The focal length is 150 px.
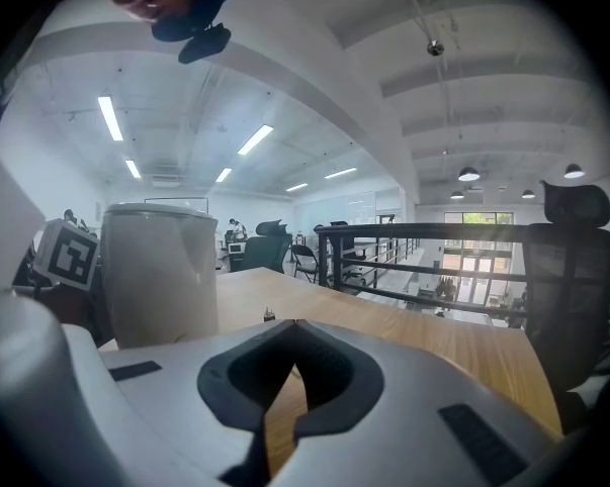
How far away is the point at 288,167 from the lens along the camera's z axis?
593.0cm

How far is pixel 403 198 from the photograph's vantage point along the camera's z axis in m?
4.453

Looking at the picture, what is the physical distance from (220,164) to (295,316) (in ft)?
20.286

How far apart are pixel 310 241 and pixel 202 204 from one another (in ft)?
15.571

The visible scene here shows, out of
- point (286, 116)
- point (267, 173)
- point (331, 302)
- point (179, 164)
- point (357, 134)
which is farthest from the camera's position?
point (267, 173)

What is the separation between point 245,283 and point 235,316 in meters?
0.302

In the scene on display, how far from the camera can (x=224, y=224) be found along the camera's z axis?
5.851 metres

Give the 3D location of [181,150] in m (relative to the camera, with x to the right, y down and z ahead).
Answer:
(-3.486, -2.707, 3.216)

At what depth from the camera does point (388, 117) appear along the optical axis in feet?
8.140

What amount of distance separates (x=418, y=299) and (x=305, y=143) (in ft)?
16.379

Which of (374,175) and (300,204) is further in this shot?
(300,204)

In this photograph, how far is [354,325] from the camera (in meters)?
0.351

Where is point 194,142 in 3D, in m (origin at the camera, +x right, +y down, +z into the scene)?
(-2.959, -2.766, 3.146)

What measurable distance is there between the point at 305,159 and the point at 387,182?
3120 mm

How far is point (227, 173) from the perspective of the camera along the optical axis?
4.121 m

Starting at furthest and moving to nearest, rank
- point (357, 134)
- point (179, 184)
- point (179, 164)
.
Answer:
point (179, 184) → point (179, 164) → point (357, 134)

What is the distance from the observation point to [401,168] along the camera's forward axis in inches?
118.48

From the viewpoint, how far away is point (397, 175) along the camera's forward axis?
9.798 feet

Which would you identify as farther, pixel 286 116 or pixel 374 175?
pixel 374 175

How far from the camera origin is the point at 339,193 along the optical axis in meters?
5.853

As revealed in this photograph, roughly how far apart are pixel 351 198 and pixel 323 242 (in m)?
5.051

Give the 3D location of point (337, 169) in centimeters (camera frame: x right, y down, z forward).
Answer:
(128.3, -291.6, 563.0)

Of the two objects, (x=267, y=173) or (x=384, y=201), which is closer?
(x=384, y=201)
